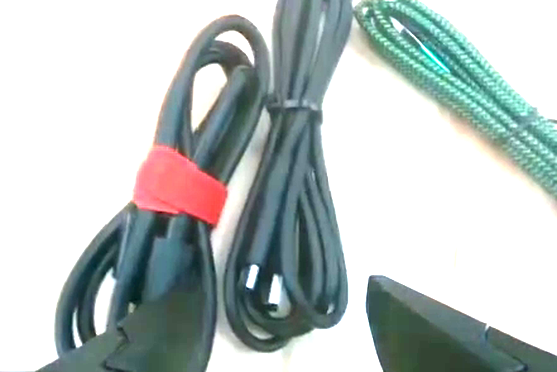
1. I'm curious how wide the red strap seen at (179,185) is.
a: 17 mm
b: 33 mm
a: 17 mm
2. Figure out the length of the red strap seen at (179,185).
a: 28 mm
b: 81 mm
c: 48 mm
a: 28 mm
